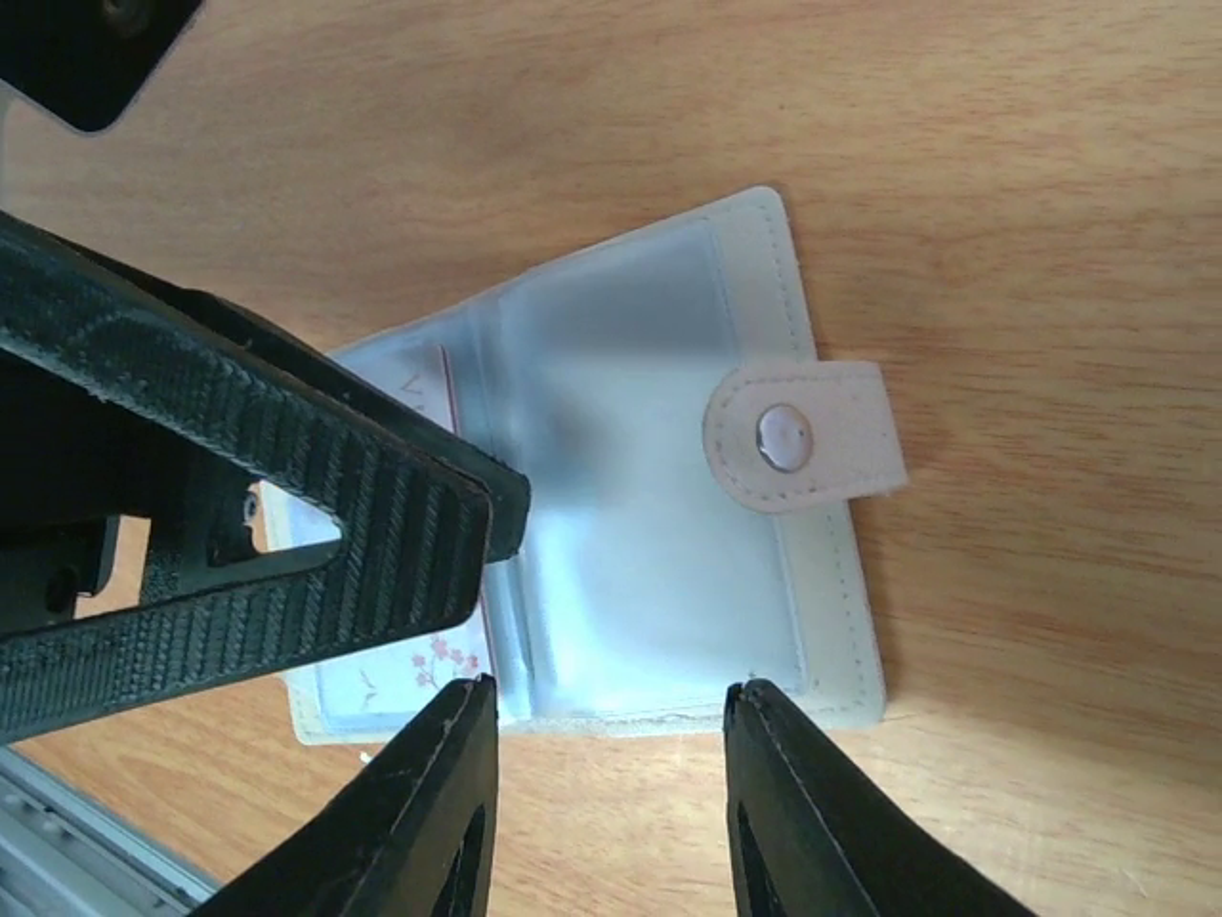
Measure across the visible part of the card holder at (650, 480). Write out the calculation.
Actual size ≈ 10.5 cm
Edges: (585, 248), (599, 731)
Size in the image = √((599 - 585)² + (731 - 248)²) = 483 px
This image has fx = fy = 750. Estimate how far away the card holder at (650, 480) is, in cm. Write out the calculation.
Depth = focal length · actual size / size in the image = 750 · 10.5 / 483 = 16.3 cm
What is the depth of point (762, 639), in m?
0.14
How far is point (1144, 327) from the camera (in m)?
0.12
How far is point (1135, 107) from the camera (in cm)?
12.1
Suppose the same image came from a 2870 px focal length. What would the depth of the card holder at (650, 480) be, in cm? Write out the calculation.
Depth = focal length · actual size / size in the image = 2870 · 10.5 / 483 = 62.4 cm
